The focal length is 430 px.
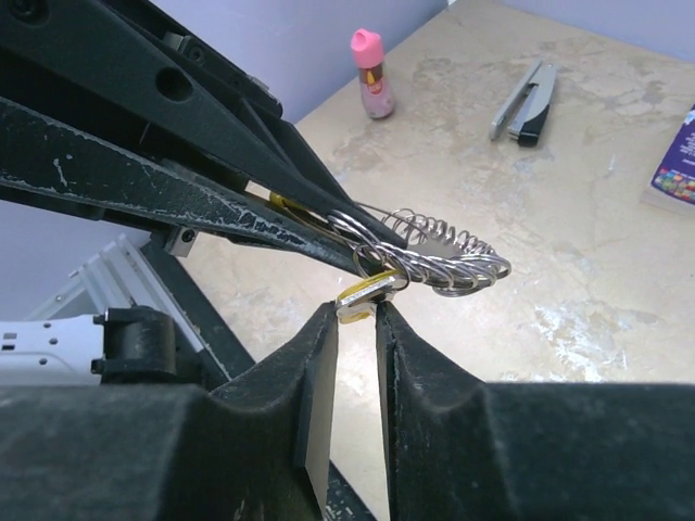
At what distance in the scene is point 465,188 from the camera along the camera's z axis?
56.5 centimetres

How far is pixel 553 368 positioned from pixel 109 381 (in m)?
0.417

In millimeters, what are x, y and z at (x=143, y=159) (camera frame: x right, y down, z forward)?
(-58, -30, 117)

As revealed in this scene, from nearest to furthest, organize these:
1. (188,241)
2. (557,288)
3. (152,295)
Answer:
(188,241)
(557,288)
(152,295)

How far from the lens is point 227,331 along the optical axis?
0.540 m

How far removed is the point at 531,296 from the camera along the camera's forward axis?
1.540ft

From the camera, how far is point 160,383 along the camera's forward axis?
1.293ft

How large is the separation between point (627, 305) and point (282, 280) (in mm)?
397

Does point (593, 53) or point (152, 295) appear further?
point (593, 53)

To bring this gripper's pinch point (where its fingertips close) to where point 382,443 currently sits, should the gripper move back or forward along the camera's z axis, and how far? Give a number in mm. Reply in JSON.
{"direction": "back", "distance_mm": 70}

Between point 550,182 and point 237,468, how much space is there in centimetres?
57.5

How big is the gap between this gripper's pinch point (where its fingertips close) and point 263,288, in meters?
0.428

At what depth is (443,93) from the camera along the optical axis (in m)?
0.669

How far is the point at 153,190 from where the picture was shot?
118 millimetres

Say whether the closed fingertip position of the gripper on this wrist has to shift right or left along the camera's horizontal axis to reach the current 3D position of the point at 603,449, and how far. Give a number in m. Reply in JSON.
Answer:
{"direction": "right", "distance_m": 0.020}

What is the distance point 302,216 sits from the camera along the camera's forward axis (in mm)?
136

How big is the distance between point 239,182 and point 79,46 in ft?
0.176

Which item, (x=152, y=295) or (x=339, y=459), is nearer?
(x=339, y=459)

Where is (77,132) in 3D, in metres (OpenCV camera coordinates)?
(-0.071, -0.034, 0.107)

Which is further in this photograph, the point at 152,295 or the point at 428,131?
the point at 428,131

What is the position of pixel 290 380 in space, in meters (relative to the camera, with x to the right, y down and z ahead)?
(-0.012, 0.021, 0.080)

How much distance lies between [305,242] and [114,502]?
10.2 cm

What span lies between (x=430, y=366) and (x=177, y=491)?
6.5cm

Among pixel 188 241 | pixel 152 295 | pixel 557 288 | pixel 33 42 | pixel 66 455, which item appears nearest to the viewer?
pixel 66 455

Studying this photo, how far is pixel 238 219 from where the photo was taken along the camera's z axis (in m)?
0.124

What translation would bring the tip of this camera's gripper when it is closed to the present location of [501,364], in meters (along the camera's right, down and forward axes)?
(0.153, 0.086, 0.292)

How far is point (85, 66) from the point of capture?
10.3 cm
